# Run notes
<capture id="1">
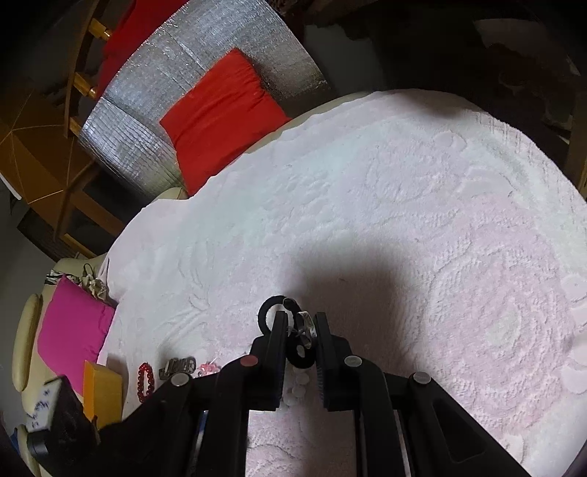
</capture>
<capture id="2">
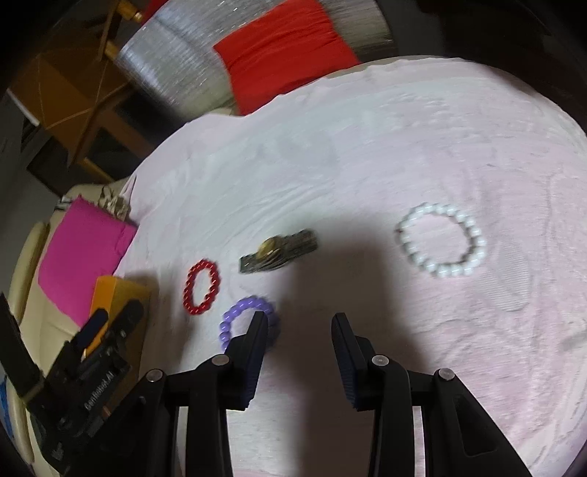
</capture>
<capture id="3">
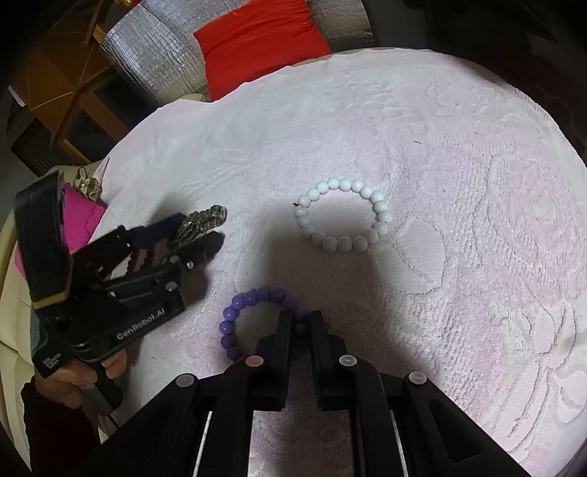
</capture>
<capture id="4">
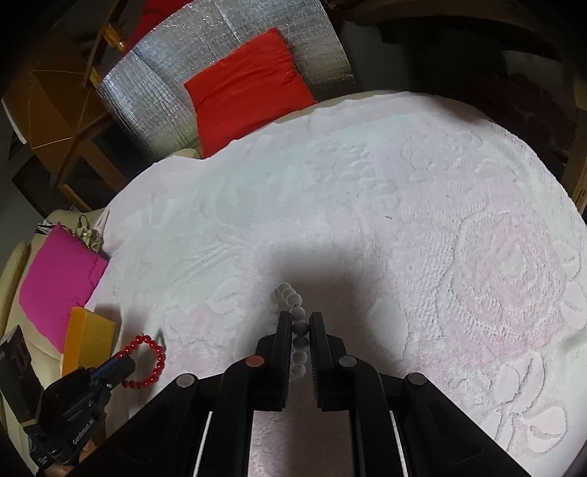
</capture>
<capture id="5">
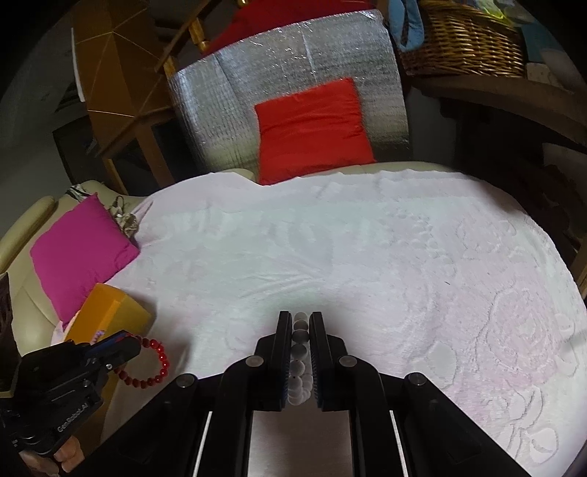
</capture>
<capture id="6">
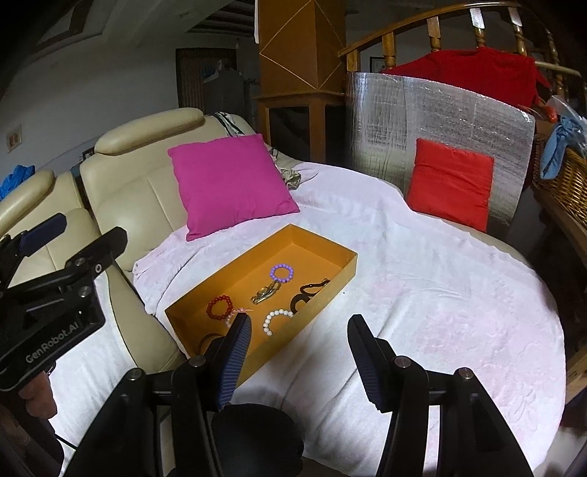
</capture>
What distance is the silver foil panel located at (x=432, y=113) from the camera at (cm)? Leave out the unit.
77.5
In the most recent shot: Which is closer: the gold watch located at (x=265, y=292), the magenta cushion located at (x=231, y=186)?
gold watch
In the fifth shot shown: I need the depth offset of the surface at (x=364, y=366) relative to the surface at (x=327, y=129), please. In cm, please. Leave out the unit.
-60.2
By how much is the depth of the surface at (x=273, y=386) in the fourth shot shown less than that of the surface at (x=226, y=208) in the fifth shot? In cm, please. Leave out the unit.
48.0
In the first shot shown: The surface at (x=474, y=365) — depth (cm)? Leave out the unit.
8.9
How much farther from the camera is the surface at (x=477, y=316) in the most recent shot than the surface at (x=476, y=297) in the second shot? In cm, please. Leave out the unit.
26.2
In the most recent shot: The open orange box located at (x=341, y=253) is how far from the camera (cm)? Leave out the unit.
48.8
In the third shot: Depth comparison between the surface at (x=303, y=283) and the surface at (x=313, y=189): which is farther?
surface at (x=313, y=189)
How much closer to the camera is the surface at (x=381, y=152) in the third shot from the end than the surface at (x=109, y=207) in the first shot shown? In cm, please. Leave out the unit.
53.2
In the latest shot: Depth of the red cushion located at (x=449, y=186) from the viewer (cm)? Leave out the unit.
78.7
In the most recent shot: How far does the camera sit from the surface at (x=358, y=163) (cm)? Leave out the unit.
118.5
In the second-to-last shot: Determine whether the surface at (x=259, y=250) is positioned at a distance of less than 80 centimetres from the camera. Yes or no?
yes
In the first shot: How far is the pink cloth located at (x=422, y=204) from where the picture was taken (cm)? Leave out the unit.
16.0
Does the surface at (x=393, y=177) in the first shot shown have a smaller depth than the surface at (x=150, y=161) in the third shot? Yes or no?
yes
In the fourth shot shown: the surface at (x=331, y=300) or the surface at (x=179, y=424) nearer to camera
surface at (x=179, y=424)
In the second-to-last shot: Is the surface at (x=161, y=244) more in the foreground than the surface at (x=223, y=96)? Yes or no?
yes
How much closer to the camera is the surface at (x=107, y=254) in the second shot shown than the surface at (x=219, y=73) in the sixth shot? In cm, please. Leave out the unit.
260.2
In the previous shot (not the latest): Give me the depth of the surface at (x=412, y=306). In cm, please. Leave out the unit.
22.0
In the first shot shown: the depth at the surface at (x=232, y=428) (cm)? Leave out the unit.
4.5
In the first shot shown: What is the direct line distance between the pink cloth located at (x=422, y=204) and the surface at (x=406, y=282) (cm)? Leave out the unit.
6.9
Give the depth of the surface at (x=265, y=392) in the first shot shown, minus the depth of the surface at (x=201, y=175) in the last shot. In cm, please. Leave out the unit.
-60.1
